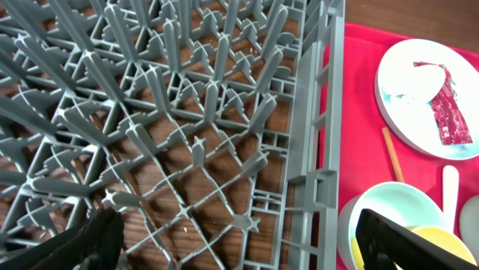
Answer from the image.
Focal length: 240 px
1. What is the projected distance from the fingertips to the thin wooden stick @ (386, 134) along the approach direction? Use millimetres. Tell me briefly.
Estimated 219 millimeters.
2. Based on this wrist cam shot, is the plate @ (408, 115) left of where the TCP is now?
No
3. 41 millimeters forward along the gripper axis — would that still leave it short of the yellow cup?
Yes
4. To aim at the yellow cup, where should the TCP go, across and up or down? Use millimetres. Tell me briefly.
165 millimeters to the right and 92 millimeters down, roughly.
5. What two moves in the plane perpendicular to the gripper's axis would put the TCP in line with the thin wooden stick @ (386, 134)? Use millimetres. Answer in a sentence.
It's 195 millimeters to the right and 68 millimeters down in the gripper's frame.
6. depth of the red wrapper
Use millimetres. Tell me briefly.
Somewhere near 328 millimeters.
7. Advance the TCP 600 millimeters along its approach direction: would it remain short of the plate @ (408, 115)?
No
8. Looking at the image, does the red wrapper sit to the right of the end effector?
Yes
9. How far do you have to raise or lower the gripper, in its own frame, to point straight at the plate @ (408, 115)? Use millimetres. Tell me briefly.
Shift 51 millimeters down.
